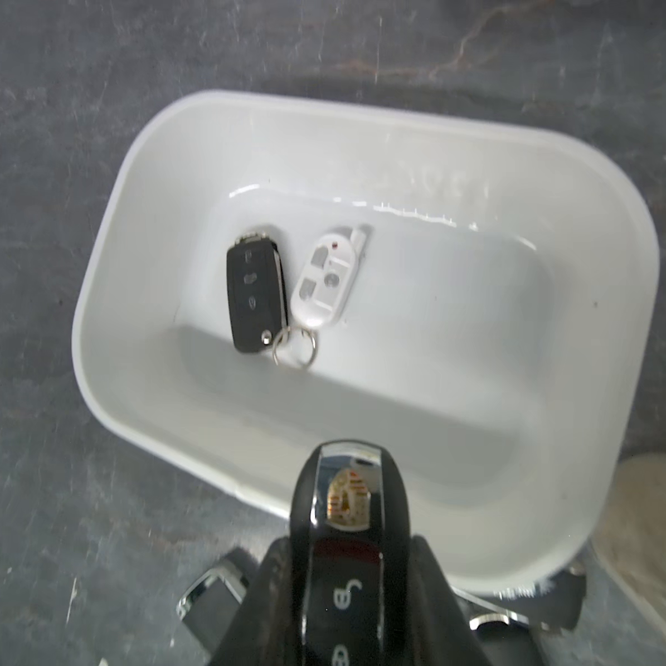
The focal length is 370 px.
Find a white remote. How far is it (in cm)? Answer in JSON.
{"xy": [331, 266], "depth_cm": 21.6}
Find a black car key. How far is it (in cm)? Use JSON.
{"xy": [253, 258], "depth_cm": 22.5}
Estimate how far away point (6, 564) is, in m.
0.27
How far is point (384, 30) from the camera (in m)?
0.24
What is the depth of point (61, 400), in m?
0.28
